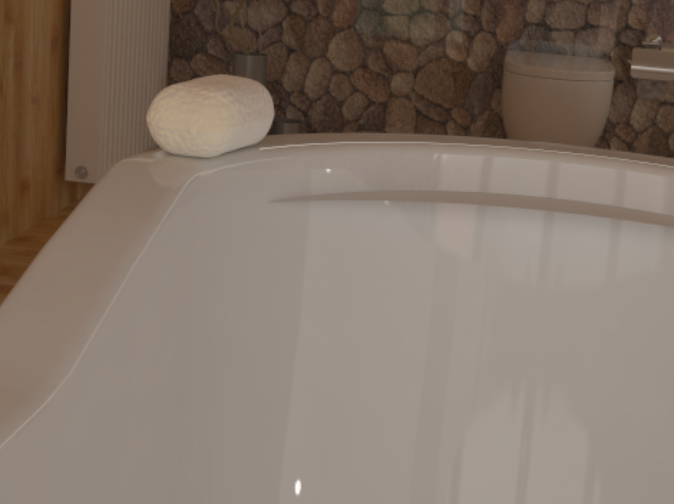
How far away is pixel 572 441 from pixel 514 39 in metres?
3.19

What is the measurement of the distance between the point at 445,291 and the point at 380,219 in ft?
0.39

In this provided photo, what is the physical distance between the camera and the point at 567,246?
1479 millimetres

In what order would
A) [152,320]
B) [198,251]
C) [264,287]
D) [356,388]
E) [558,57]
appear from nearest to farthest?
1. [152,320]
2. [198,251]
3. [264,287]
4. [356,388]
5. [558,57]

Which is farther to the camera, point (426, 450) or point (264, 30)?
point (264, 30)

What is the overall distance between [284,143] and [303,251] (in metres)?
0.12

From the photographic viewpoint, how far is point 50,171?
3757 mm

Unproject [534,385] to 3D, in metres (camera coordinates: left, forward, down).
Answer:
(-0.23, 1.50, 0.16)

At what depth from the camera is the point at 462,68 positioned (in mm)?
4550

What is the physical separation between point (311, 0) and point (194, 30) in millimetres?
452

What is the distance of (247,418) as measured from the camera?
4.53 feet

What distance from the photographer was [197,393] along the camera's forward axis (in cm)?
130

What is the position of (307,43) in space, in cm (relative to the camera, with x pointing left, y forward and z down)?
(11, 462, -76)

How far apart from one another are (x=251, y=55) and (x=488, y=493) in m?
3.05

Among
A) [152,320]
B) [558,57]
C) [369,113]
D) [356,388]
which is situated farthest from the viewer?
[369,113]

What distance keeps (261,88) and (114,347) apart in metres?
0.40

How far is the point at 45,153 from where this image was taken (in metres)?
3.69

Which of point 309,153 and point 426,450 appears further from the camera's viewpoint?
point 426,450

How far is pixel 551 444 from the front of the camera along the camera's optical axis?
150 cm

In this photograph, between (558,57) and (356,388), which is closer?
(356,388)

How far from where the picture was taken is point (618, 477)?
1467 mm

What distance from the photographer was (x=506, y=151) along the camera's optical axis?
1.48 meters

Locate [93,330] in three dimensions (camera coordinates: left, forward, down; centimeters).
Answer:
(19, 101, 6)
